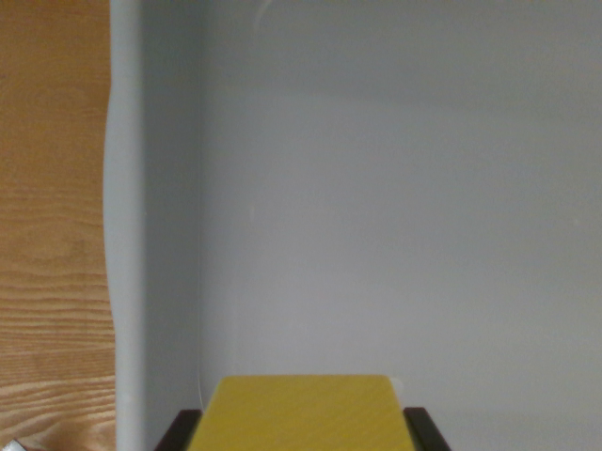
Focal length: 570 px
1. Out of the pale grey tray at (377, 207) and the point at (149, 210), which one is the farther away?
pale grey tray at (377, 207)
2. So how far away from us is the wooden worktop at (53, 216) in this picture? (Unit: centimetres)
43.6
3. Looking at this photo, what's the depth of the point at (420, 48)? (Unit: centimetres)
41.2
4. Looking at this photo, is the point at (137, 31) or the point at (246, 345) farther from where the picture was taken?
point at (246, 345)
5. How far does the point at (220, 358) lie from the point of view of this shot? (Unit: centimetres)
44.1
